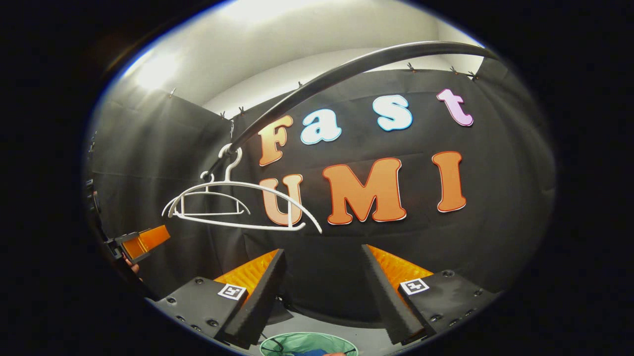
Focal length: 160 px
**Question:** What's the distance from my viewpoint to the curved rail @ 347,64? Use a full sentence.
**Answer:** The curved rail @ 347,64 sits 12.1 centimetres from the camera.

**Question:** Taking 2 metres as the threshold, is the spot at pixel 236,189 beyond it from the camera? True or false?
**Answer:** False

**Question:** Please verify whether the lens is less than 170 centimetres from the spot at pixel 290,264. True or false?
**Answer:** True

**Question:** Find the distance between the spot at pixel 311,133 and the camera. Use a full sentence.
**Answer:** In this image, the depth of the spot at pixel 311,133 is roughly 83.2 centimetres.

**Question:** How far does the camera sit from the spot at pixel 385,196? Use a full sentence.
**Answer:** Relative to the camera, the spot at pixel 385,196 sits at a depth of 65.2 centimetres.

